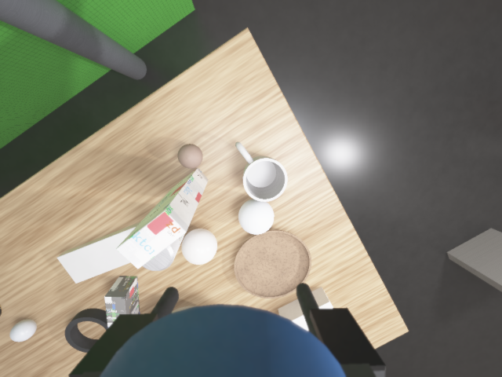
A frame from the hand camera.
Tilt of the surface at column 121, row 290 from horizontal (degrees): 90
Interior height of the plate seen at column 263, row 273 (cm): 1.2
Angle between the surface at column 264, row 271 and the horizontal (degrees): 0
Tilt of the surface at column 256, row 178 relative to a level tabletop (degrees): 0
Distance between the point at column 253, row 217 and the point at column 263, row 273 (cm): 17.2
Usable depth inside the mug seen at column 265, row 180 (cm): 6.0
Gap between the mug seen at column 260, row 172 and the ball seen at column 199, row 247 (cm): 11.1
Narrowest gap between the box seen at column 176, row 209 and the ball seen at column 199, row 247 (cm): 5.6
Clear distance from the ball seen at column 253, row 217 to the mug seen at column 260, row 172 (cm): 0.7
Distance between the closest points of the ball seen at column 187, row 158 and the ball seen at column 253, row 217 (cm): 10.7
